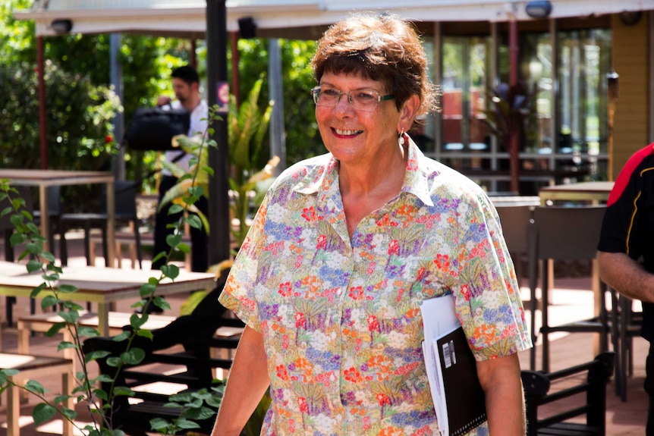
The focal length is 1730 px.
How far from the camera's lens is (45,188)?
44.9ft

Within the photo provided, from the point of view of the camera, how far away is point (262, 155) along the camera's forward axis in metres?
32.2

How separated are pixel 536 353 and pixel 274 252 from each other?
7.80 meters

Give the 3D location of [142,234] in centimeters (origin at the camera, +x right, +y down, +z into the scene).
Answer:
(-183, 17, 1716)

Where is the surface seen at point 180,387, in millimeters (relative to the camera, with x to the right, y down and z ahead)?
(-835, 963, 9871)

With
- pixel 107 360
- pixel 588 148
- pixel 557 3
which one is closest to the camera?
pixel 107 360

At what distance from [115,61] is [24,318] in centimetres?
2070

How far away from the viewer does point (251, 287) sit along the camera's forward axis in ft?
13.2

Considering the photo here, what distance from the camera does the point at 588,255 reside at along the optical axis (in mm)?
10250

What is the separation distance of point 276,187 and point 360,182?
0.23 meters

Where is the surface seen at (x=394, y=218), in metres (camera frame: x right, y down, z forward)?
(0.15, 0.00, 3.74)

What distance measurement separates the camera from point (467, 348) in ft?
11.9

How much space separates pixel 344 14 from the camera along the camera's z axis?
1782 cm

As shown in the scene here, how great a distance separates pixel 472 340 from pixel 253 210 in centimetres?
1079

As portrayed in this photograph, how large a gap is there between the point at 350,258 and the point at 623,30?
1964 centimetres

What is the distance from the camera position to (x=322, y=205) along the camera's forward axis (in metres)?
3.86

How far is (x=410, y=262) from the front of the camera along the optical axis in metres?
3.63

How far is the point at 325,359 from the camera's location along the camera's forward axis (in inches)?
145

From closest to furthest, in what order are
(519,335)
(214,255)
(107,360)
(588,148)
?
(519,335), (107,360), (214,255), (588,148)

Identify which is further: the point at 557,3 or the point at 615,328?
the point at 557,3

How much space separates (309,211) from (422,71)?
0.40 metres

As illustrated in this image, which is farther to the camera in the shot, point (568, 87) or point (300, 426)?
point (568, 87)

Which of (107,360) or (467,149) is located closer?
(107,360)
